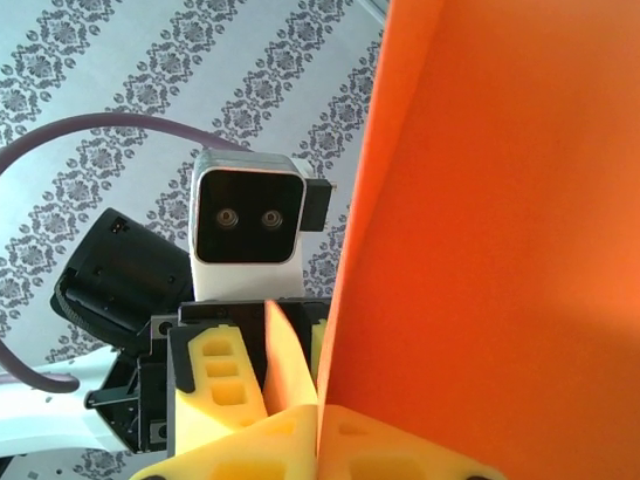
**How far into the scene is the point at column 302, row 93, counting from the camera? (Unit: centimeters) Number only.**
77.7

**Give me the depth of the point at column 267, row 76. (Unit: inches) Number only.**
29.8

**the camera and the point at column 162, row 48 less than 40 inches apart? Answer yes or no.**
yes

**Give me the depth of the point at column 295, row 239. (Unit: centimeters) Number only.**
18.2

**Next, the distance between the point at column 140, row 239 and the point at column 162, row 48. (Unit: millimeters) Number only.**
563

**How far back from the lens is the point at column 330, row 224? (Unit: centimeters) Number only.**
80.9

